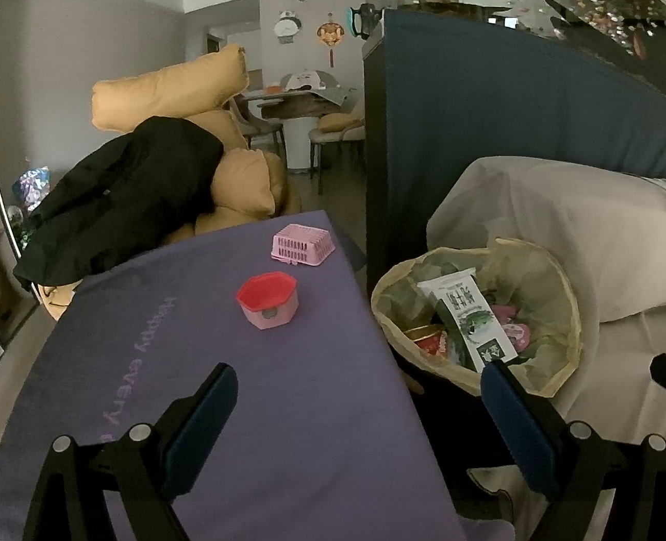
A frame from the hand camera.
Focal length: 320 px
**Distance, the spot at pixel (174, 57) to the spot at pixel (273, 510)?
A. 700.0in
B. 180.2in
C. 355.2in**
B

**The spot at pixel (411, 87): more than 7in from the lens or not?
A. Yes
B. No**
A

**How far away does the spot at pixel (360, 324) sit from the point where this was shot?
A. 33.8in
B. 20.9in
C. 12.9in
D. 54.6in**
C

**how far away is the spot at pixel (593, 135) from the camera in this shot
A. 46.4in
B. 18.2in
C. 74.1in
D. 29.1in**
B

